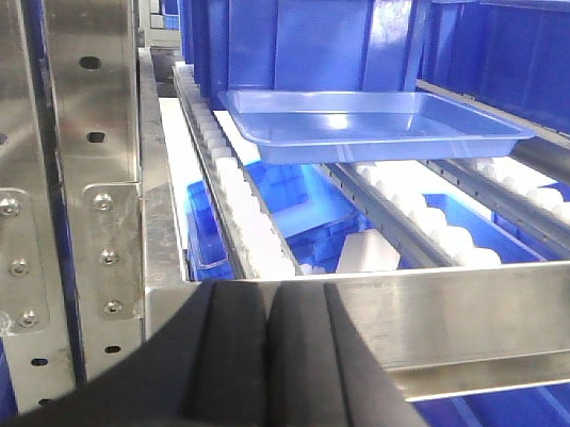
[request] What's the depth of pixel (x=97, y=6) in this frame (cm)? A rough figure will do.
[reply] Roughly 29cm from the viewpoint.
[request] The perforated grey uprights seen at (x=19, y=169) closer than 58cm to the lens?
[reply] yes
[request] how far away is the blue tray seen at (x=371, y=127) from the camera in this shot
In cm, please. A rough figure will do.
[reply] Approximately 66cm.
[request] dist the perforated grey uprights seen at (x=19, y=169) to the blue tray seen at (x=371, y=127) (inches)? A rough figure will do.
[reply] Close to 17in.
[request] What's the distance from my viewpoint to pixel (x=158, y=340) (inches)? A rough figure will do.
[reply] Pixel (x=158, y=340) sits about 3in away.
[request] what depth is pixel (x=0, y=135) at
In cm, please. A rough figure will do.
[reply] About 30cm from the camera.
